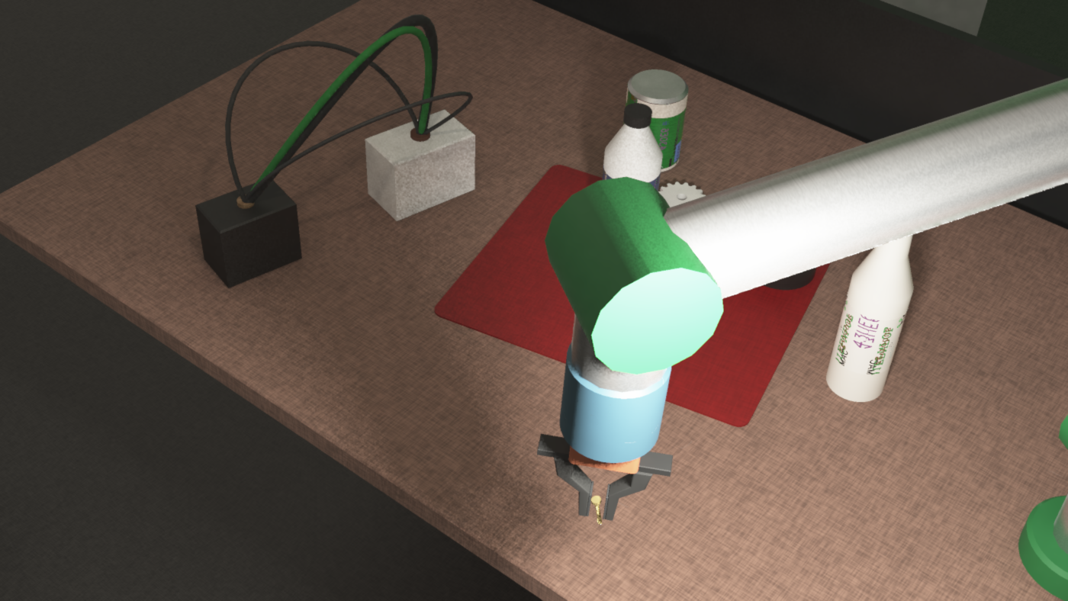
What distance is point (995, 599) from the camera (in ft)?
3.950

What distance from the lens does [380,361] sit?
1400 mm

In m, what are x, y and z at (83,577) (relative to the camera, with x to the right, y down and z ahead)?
(-0.708, 0.436, 2.096)

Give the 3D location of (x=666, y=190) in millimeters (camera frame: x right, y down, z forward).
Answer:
(159, -132, 1603)

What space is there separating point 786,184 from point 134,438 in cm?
176.3

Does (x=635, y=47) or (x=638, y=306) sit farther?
(x=635, y=47)

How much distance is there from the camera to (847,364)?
1.357m

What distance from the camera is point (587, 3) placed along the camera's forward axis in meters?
1.980

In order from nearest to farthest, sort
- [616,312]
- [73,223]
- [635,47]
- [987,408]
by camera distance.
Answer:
[616,312] → [987,408] → [73,223] → [635,47]

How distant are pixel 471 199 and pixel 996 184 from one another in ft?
2.883

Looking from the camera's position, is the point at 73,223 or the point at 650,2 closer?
the point at 73,223

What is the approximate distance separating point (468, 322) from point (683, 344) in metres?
0.670

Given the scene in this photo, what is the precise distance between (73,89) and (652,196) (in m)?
2.601

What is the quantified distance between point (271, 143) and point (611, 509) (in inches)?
35.49

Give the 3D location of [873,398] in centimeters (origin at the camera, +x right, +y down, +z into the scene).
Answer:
(35.2, 10.2, 138.4)

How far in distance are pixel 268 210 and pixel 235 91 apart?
0.433 ft

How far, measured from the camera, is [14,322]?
99.17 inches

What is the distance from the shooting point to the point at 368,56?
1.381 m

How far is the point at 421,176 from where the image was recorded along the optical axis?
155.5cm

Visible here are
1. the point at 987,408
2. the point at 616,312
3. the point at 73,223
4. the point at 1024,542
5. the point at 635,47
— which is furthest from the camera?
the point at 635,47

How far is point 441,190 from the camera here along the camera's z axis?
1588 millimetres

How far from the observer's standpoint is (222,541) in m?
2.159
